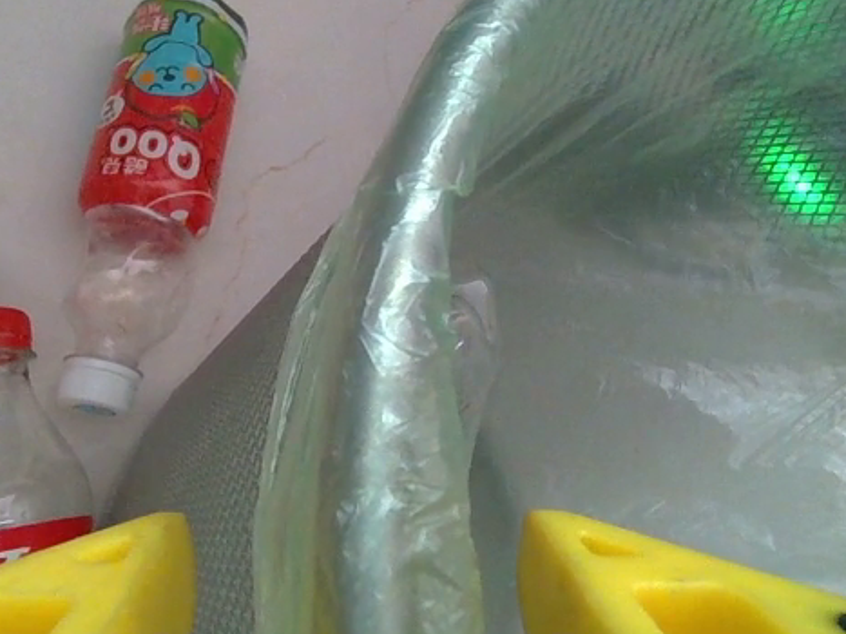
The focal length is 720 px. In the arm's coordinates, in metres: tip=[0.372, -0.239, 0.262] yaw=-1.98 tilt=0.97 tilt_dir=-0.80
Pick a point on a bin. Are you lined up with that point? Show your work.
Bin: pixel (370, 393)
Spot straight below the gripper: (355, 548)
Offset right in the picture ≈ -0.013 m (measured parallel to the ground, though from here the point appears right of the landing spot)
Offset up in the picture ≈ 0.012 m
Picture right, in the arm's axes = (cos(yaw), sin(yaw)) = (cos(-1.98), sin(-1.98)) = (-0.398, -0.917)
Picture up, in the arm's axes = (-sin(yaw), cos(yaw)) = (0.917, -0.398)
Move = offset right × picture right + offset up × picture up = -0.013 × (-0.398, -0.917) + 0.012 × (0.917, -0.398) = (0.016, 0.007) m
Target = tip + move = (0.372, -0.239) + (0.016, 0.007) = (0.388, -0.232) m
Distance to move = √(0.016² + 0.007²) = 0.017 m
Lined up (within 0.02 m)? 0.017 < 0.02, so yes
